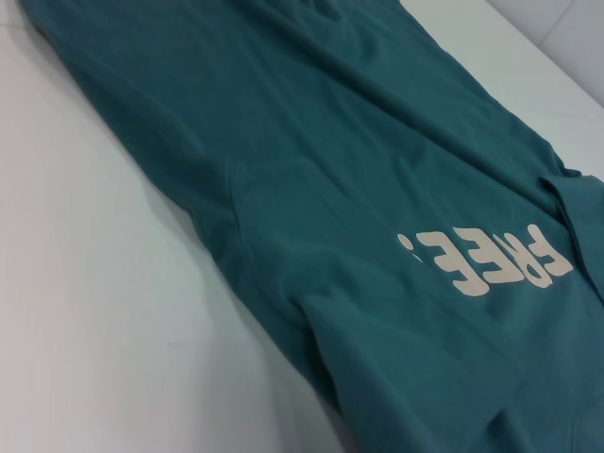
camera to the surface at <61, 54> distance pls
approx. 33.8 centimeters
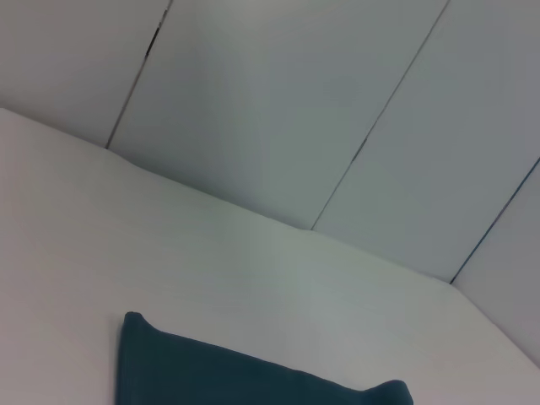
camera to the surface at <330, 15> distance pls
approx. 79.9 centimeters
